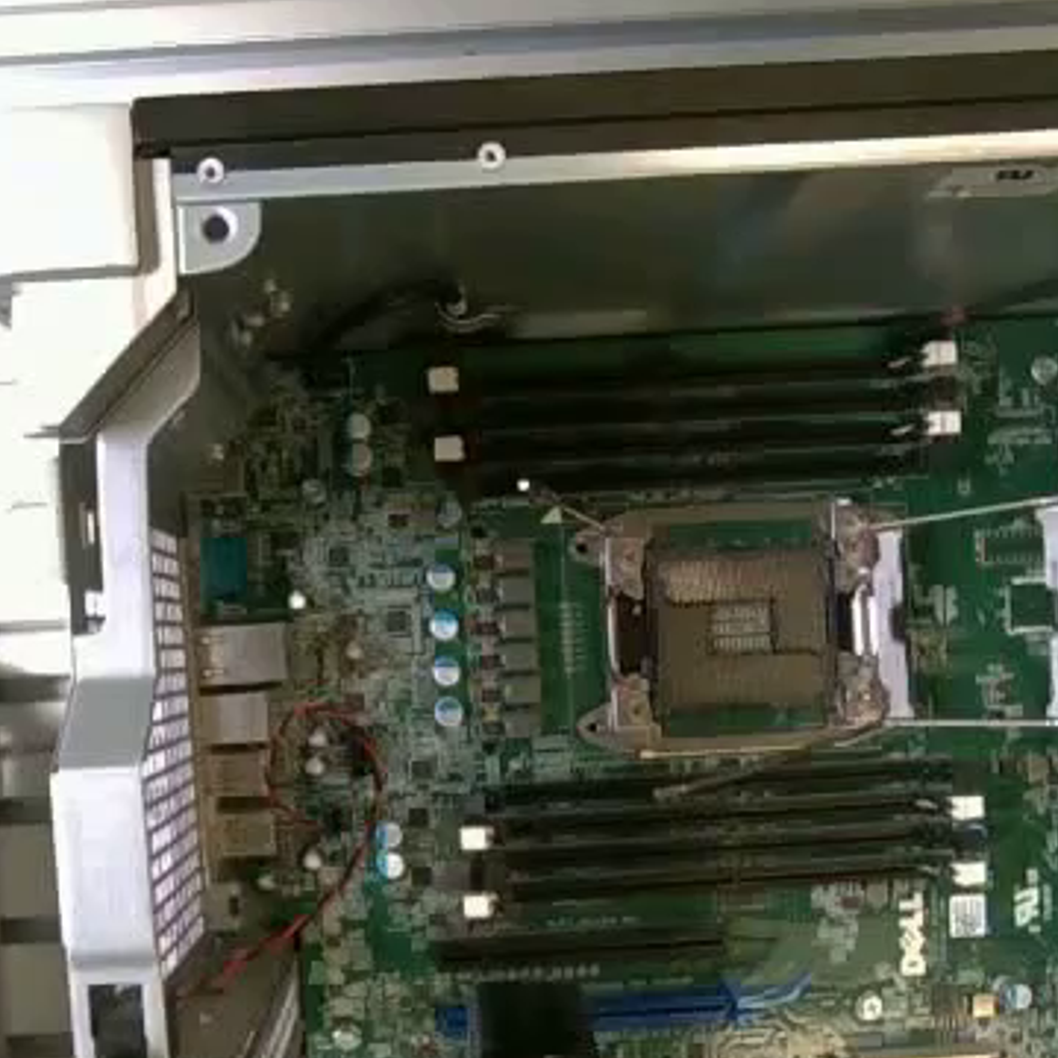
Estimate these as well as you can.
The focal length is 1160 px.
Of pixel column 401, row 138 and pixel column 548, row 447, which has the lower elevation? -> Pixel column 548, row 447.
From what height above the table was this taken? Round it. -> About 0.37 m.
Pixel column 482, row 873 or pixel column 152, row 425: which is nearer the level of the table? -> Pixel column 482, row 873.
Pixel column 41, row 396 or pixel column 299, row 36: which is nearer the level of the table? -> Pixel column 299, row 36.
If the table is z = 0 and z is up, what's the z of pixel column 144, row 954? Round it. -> About 0.16 m.
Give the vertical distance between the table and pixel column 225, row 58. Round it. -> About 0.00 m.
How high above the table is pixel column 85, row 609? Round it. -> About 0.15 m.
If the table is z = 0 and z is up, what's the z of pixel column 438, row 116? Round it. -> About 0.17 m.
